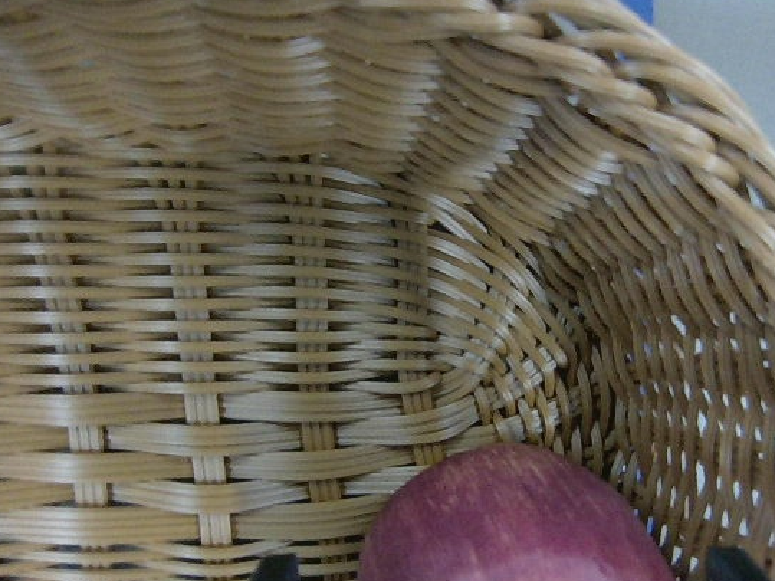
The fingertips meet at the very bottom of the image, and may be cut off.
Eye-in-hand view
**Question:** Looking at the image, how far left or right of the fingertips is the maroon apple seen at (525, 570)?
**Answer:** right by 4 mm

